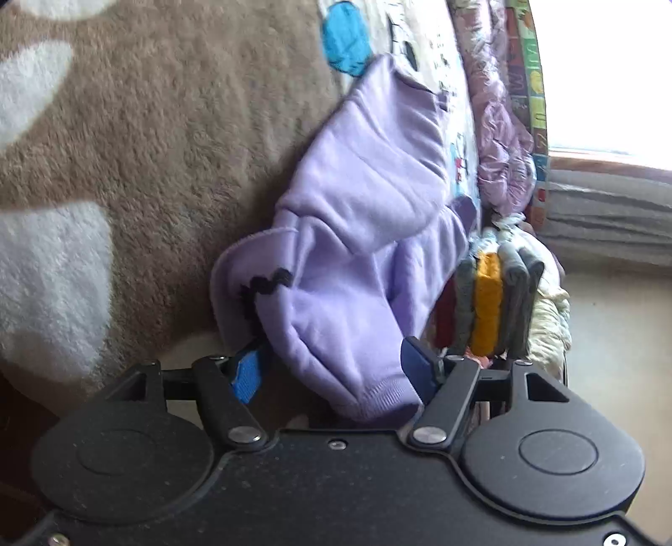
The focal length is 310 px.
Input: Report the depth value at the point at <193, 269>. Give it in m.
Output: 0.14 m
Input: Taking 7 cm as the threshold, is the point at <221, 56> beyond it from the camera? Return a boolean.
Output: true
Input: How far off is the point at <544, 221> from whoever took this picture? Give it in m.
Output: 1.68 m
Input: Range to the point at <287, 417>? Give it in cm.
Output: 21 cm
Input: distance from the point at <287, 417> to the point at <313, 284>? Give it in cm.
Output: 11 cm
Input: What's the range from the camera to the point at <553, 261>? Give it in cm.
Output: 126 cm
